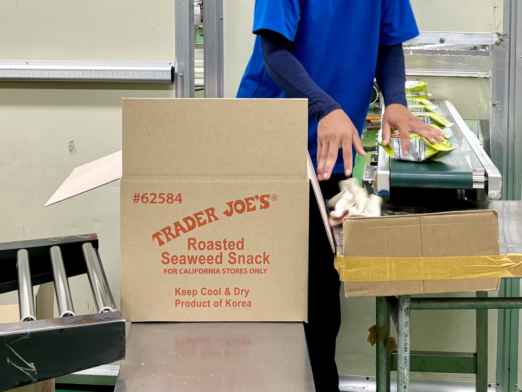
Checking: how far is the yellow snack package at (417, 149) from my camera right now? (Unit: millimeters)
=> 1979
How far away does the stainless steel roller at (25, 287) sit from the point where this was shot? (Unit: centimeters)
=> 135.2
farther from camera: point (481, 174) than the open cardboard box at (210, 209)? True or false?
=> true
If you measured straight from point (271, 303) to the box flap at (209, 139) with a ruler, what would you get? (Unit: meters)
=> 0.374
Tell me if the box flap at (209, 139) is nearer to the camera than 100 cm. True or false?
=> false
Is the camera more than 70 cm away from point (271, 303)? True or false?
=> true
